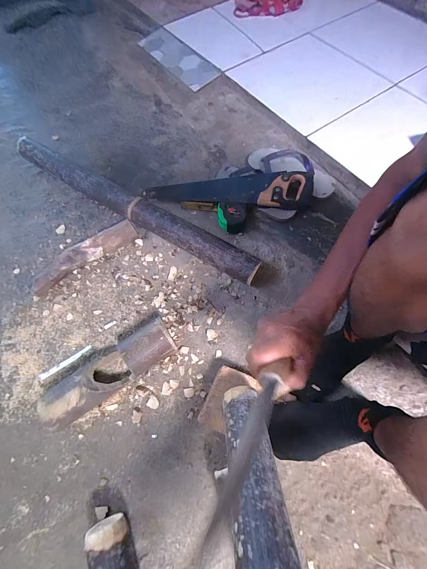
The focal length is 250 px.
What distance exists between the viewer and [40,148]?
27.50 inches

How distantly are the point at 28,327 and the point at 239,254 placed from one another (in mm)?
518

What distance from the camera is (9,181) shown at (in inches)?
28.90

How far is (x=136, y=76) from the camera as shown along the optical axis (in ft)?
2.832

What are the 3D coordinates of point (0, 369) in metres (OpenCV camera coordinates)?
(-0.465, 0.185, 0.539)

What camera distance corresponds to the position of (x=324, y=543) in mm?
424

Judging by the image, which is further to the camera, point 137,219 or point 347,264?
point 137,219

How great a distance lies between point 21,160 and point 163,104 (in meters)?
0.481

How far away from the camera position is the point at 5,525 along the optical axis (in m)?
0.433

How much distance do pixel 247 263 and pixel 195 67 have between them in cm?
75.3

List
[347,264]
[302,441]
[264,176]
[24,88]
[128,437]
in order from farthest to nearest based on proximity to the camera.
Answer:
[24,88]
[264,176]
[128,437]
[302,441]
[347,264]

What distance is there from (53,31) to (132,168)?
0.780 metres

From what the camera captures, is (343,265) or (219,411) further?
(219,411)

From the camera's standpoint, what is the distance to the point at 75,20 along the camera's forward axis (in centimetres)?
100.2

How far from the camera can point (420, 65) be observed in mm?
849

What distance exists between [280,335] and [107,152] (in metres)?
0.782

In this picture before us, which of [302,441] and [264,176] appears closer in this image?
[302,441]

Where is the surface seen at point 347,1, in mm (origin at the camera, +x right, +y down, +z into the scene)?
(471, -999, 870)

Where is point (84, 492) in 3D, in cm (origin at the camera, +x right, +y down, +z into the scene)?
(-23.5, 38.0, 45.1)

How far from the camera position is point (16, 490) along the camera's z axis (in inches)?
17.82

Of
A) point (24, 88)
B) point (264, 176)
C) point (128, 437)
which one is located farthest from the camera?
point (24, 88)

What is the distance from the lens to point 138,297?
60.1 centimetres

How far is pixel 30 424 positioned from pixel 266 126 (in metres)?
0.967
